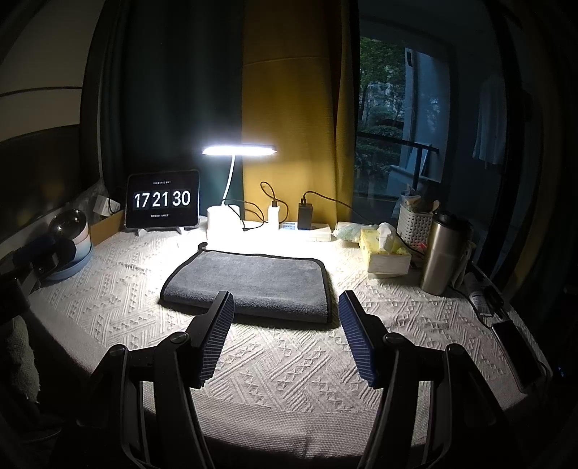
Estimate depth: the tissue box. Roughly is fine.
Seen from the camera, the tissue box lies at a depth of 16 in.

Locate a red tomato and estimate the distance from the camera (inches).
I can't see the red tomato here.

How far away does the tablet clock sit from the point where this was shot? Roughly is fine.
The depth of the tablet clock is 24 in.

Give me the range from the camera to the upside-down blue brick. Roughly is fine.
I'd need a view that shows the upside-down blue brick, and this one doesn't.

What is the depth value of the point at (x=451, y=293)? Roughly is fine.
The estimated depth of the point at (x=451, y=293) from the camera is 15 in.

